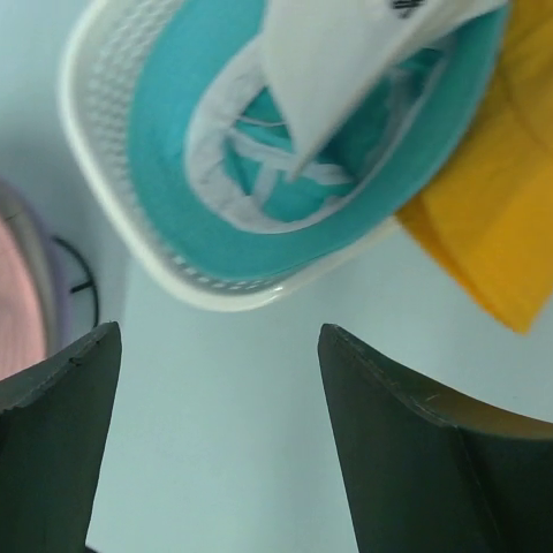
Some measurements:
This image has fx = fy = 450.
Would the white basket seen at (111, 40) have to shift to the right or to the left to be centred horizontally in the shot?
[a] left
[b] right
Answer:
[b] right
In comparison with the teal hat seen at (211, 156), is the white basket seen at (111, 40) positioned left or right in the photo?
[a] right
[b] left
Answer:
[b] left
Vertically in the frame, which direction is the white basket seen at (111, 40) from the teal hat seen at (211, 156): down or up?
[a] down
[b] up
Answer:
[b] up
